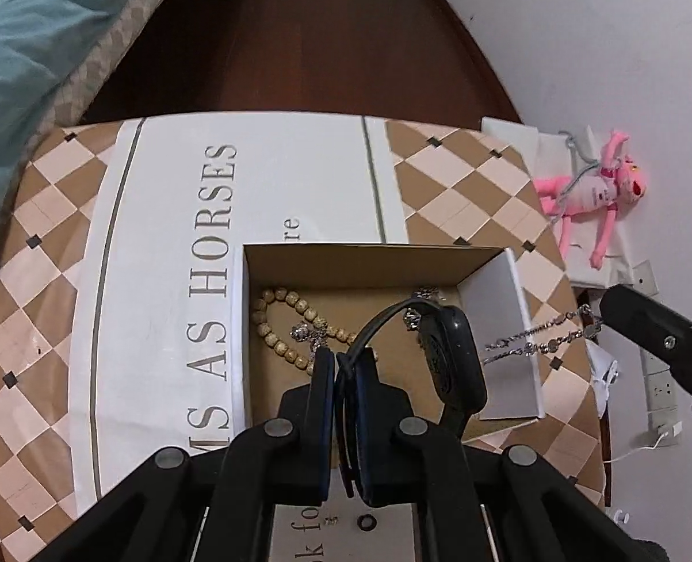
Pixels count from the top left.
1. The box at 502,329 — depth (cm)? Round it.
Its depth is about 23 cm.
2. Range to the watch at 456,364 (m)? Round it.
Estimated at 0.11 m.
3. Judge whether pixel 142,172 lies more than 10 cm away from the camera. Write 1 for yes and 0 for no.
1
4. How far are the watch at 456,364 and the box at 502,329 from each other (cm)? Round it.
About 15 cm, straight-line.
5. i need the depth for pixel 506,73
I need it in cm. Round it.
Depth: 106 cm.
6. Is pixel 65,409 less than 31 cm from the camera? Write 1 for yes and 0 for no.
1
